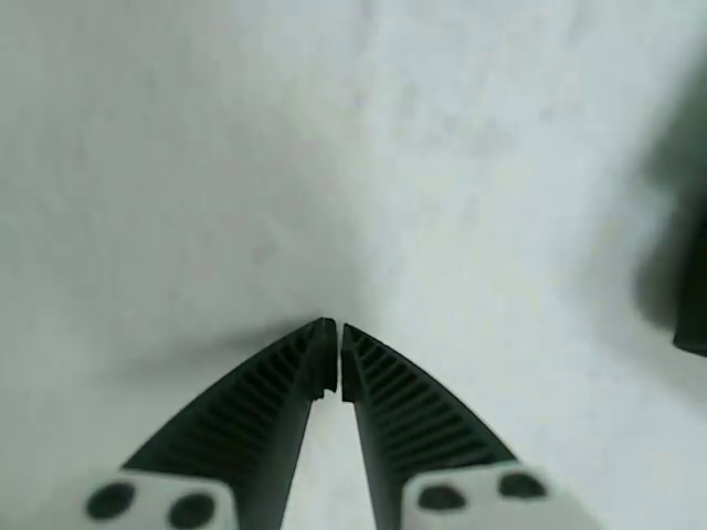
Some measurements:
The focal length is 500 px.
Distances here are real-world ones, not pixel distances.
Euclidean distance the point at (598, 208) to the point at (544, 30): 4.6 centimetres
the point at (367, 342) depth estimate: 11.6 centimetres
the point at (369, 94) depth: 11.8 centimetres
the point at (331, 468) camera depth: 12.9 centimetres
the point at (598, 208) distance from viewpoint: 13.0 centimetres
